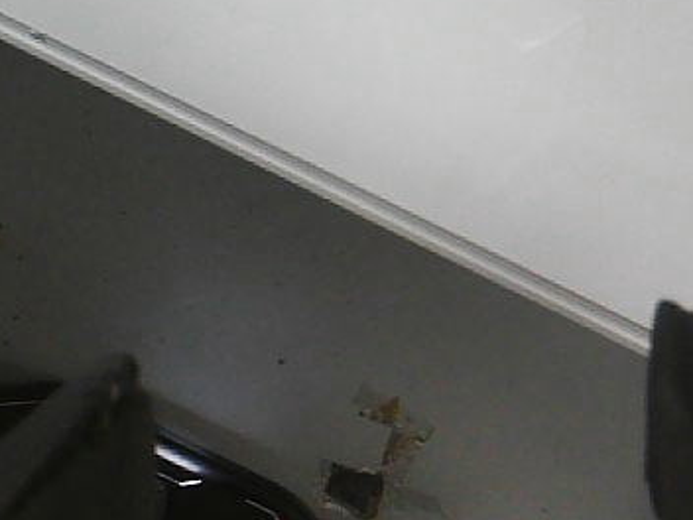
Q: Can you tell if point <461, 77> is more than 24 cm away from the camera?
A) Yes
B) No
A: A
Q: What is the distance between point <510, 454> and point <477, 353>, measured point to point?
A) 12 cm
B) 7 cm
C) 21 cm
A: A
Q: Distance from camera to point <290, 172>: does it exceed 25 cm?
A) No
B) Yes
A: B
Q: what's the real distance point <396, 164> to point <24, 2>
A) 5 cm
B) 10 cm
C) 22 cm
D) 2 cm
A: C
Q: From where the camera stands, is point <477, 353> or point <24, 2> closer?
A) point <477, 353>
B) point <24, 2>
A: B
